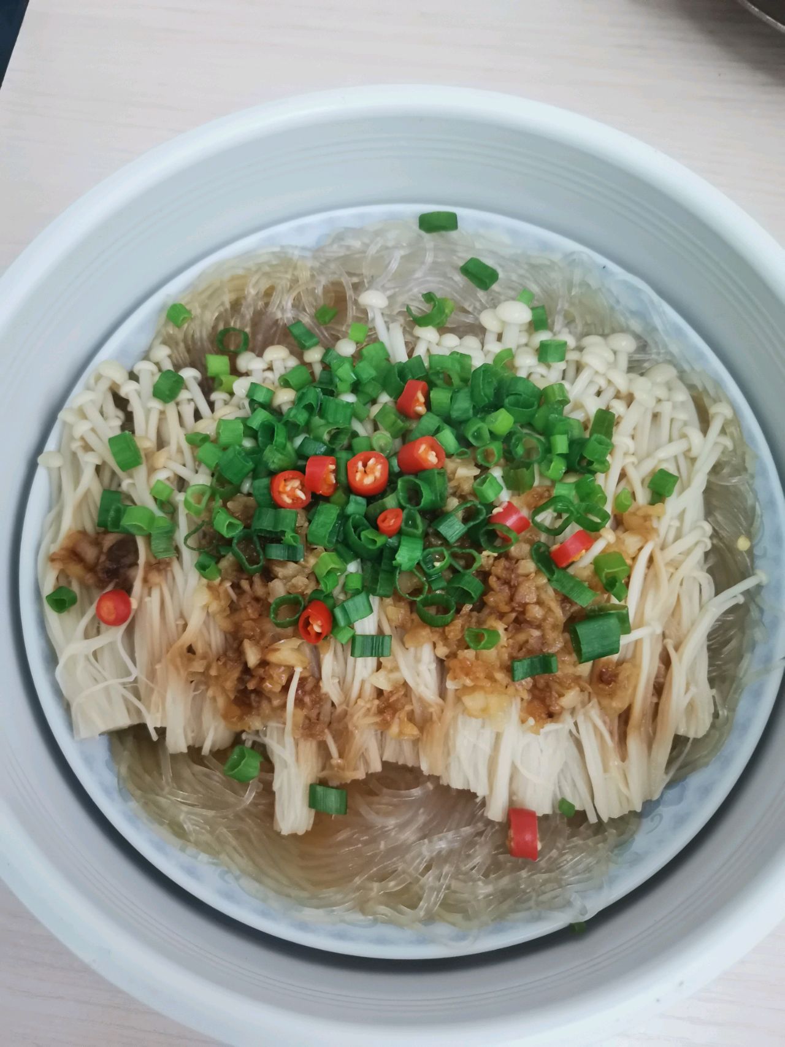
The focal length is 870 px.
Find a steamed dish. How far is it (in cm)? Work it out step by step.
Position in the image: (401, 574)
Endpoints: (45, 464), (741, 657)
Size in pixels = √((741 − 45)² + (657 − 464)²) = 722 px
Real size ≈ 19.5 cm
Distance from the camera = focal length × real size ÷ size in pixels = 870 × 19.5 ÷ 722 = 23.5 cm
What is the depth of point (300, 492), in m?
0.225
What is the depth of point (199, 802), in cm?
23.7
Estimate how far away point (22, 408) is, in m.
0.236
